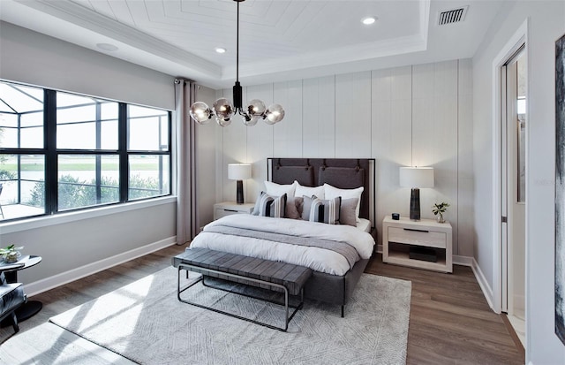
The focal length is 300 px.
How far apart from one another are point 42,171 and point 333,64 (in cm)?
385

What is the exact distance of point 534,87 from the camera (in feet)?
5.88

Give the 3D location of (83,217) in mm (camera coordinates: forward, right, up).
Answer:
(3631, -2442, -433)

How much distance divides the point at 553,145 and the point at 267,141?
409cm

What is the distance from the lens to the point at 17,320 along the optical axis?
2617 mm

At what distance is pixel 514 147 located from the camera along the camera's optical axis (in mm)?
2668

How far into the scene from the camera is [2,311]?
229 cm

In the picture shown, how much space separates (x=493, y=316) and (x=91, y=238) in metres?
4.48

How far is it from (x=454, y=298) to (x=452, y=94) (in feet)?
8.50

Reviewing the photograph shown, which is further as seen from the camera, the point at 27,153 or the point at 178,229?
the point at 178,229

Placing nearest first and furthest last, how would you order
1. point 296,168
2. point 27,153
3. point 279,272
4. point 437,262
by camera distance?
point 279,272
point 27,153
point 437,262
point 296,168

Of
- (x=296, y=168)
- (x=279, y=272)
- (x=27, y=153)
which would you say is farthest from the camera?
(x=296, y=168)

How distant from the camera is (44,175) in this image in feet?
11.1

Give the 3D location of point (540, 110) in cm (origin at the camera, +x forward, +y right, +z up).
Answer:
(172, 150, 42)

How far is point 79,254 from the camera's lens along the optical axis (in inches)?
142

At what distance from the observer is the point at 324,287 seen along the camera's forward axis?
2.67m

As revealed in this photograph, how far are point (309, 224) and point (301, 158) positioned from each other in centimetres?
168

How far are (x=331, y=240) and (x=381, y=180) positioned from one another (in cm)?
172

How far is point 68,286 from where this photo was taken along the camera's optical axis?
3.34 m

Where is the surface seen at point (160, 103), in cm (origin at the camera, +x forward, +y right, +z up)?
(461, -191, 122)

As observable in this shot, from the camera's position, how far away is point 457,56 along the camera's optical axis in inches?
149

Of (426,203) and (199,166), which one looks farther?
(199,166)

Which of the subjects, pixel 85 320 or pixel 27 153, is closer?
pixel 85 320
